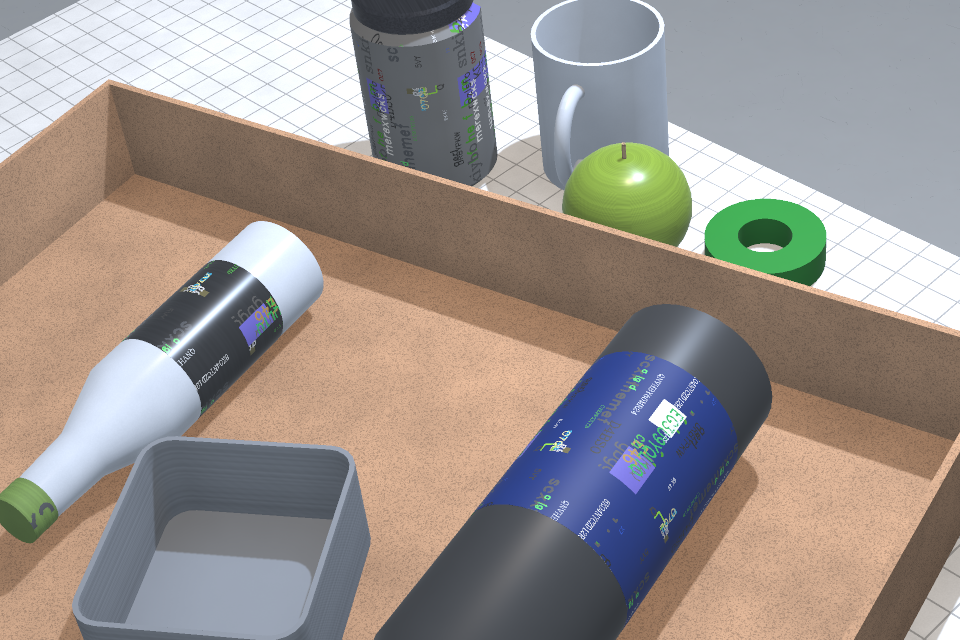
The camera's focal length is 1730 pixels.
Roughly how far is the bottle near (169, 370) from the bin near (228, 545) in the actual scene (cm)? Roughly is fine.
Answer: 10
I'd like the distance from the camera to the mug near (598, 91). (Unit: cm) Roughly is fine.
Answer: 105
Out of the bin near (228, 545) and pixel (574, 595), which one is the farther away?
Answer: bin near (228, 545)
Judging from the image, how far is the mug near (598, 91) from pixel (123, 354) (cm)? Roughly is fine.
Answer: 33
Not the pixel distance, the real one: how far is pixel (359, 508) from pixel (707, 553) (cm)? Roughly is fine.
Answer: 18
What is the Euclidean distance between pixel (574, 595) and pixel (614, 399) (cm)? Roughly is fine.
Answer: 11
